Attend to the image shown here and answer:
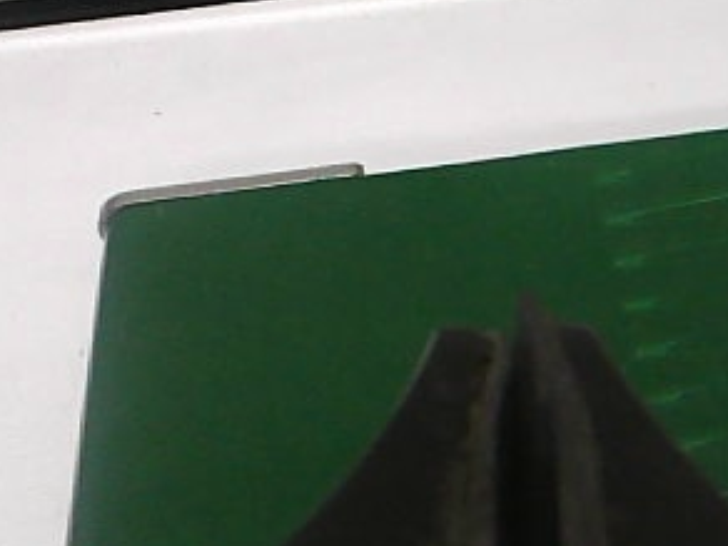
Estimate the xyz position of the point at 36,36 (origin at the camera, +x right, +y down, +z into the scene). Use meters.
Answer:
(-0.140, -0.102, 0.539)

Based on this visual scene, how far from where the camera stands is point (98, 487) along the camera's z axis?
0.328 meters

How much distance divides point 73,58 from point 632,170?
268mm

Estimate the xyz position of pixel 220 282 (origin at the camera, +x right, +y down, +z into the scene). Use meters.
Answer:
(-0.040, 0.002, 0.359)

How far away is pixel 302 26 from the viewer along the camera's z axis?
1.717ft

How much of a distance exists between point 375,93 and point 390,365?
18.5cm

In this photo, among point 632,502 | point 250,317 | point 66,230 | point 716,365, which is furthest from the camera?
point 66,230

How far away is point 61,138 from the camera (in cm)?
50.0

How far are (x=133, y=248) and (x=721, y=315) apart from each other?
6.70 inches

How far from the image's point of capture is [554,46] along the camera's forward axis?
19.54 inches

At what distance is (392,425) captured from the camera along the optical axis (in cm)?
9.9

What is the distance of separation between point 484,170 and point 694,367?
0.090 metres

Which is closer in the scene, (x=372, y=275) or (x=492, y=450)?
(x=492, y=450)

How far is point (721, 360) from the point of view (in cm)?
32.1

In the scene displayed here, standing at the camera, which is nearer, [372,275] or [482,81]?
[372,275]

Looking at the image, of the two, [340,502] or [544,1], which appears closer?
[340,502]

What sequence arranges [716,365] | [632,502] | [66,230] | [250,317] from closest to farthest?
[632,502]
[716,365]
[250,317]
[66,230]

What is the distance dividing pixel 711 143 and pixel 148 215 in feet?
0.562

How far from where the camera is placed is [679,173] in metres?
0.358

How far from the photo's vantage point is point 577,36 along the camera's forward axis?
1.636ft

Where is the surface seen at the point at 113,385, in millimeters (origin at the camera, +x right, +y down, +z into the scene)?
(-66, 29, 345)

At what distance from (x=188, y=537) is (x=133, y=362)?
0.055 metres

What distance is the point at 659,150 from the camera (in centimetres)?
36.4
